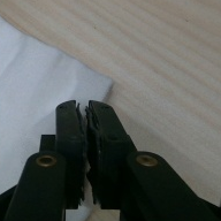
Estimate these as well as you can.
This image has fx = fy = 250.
| point (161, 171) z distance from camera | 6.7 cm |
| farther-by point (29, 8) vs point (122, 181) | 7.0 cm |
| less depth (point (74, 96) vs point (76, 128)) | Point (76, 128) |
| point (180, 144) depth value | 13.2 cm |
| point-to-point distance point (29, 8)–point (180, 144) | 11.4 cm |
